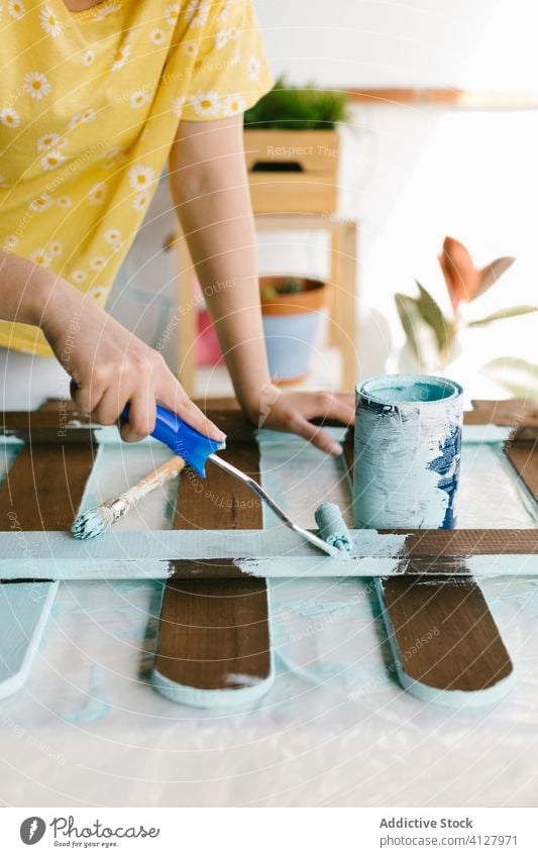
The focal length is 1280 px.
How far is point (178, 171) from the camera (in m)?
1.564
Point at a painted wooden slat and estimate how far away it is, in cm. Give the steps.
Position in the image: (447, 617)
Opposite edges: (457, 706), (488, 415)
Apparent size = sqrt((488 - 457)**2 + (706 - 415)**2) = 293 px
Real size ~ 23.2 cm
Distance = focal length * real size / apparent size = 1280 * 23.2 / 293 = 101.4 cm
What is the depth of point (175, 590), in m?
1.081
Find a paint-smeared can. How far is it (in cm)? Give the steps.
Position in the image: (406, 451)
Opposite edges: (400, 528), (414, 375)
Apparent size = sqrt((414 - 400)**2 + (528 - 375)**2) = 154 px
Real size ~ 13.7 cm
Distance = focal length * real size / apparent size = 1280 * 13.7 / 154 = 113.9 cm
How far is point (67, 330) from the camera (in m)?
1.146
